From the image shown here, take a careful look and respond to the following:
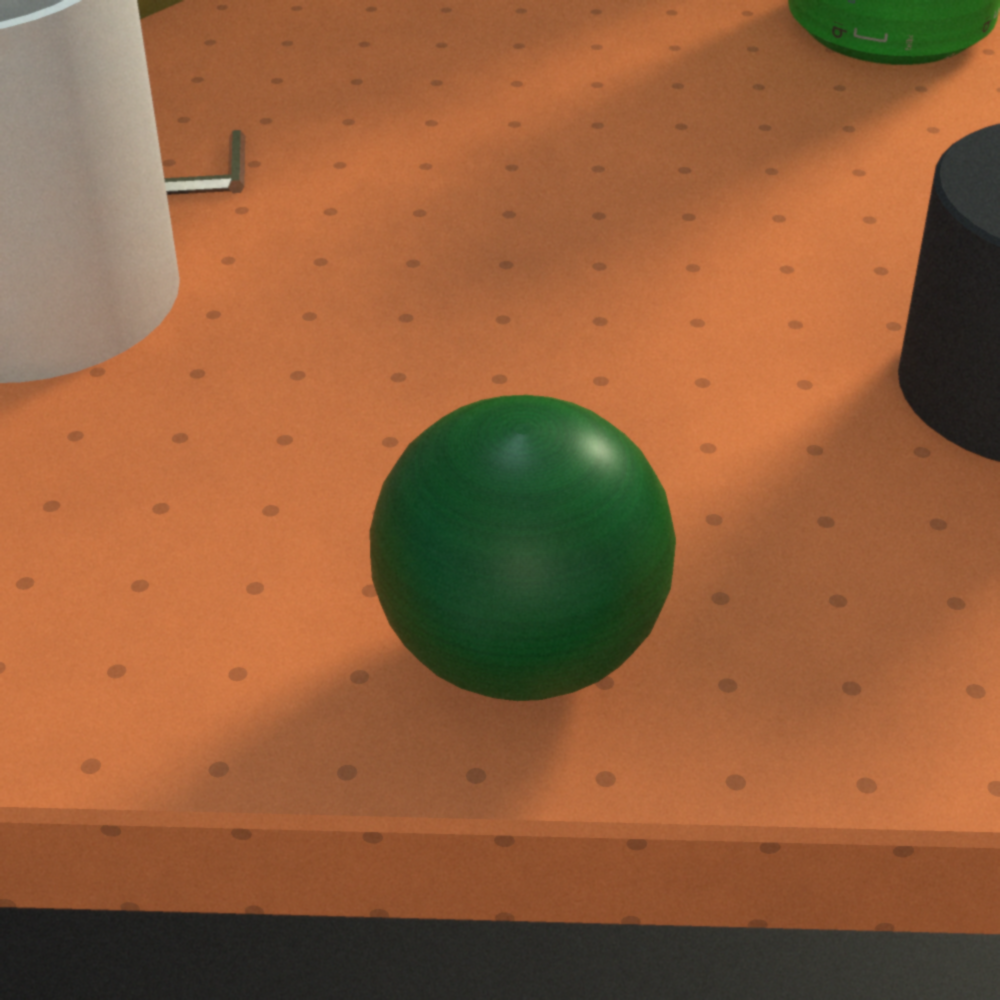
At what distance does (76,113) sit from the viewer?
1.225 ft

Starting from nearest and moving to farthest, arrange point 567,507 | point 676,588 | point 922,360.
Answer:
1. point 567,507
2. point 676,588
3. point 922,360

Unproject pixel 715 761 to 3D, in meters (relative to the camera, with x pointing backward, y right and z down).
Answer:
(-0.321, 0.040, 0.048)

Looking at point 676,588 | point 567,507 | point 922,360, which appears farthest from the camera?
point 922,360

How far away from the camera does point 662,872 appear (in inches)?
12.48

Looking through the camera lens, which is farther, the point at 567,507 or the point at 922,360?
the point at 922,360

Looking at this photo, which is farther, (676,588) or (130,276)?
(130,276)

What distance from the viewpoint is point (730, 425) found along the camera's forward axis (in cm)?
39.4

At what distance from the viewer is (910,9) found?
0.50 meters

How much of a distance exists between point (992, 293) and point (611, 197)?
0.442 ft

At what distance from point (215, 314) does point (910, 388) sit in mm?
168

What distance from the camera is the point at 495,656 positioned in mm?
302

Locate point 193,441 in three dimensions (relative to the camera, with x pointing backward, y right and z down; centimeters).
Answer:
(-39.1, -6.9, -1.3)

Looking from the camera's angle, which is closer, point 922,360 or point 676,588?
point 676,588

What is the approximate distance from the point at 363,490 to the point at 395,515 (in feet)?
0.24

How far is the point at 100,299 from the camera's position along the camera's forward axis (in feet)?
1.32

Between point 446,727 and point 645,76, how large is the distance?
259 mm

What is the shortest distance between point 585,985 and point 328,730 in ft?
3.04

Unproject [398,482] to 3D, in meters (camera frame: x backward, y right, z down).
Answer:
(-0.310, -0.018, -0.003)

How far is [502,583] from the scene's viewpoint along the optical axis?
296 millimetres

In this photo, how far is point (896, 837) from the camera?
12.18 inches

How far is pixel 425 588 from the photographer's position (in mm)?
301

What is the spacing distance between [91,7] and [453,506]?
0.479 ft
